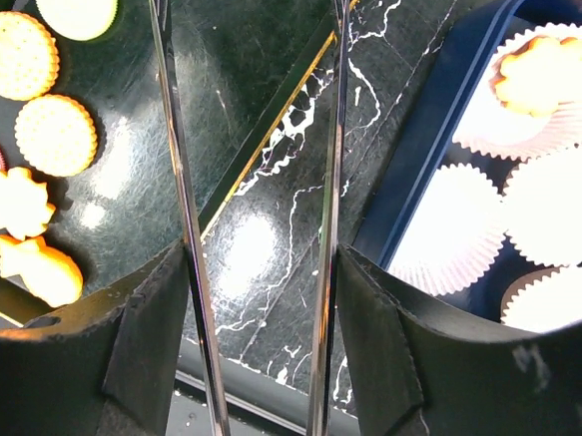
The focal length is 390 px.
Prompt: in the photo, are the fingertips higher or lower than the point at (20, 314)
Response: Higher.

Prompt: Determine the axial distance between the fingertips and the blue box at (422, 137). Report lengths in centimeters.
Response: 7.5 centimeters.

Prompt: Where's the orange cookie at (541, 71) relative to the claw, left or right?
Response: Right.

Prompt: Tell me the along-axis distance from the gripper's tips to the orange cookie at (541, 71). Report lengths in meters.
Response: 0.105 meters.

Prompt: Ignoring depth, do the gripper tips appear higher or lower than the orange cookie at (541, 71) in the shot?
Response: Lower.

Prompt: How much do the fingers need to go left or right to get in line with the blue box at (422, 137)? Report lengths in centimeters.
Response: Right 8.4 centimeters.

